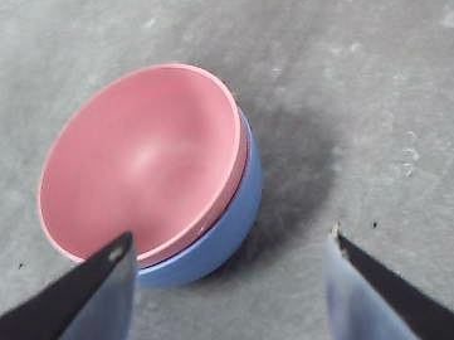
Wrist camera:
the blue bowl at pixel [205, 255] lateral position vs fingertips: left by 0.015 m
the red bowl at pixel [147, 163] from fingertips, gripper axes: left by 0.065 m, down by 0.108 m, forward by 0.292 m
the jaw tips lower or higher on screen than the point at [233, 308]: higher
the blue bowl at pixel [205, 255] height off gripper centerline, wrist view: down by 0.119 m
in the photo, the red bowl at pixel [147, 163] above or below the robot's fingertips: above
